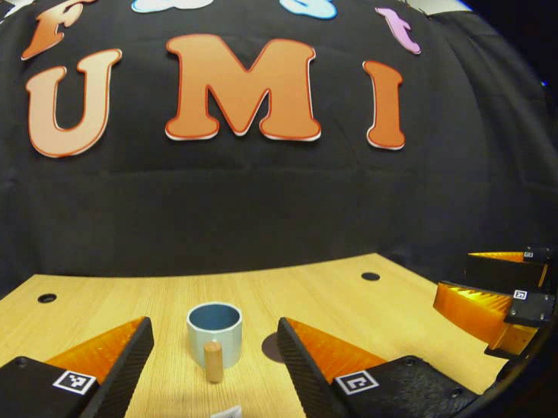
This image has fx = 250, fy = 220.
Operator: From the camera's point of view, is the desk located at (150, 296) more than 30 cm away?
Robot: yes
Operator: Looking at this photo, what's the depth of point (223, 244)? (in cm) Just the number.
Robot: 61.3
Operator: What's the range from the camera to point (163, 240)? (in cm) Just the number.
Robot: 55.9
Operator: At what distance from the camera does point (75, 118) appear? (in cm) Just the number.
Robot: 42.0
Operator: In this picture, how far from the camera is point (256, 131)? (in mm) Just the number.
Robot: 581
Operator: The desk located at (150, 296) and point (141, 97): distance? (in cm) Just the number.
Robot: 54.8
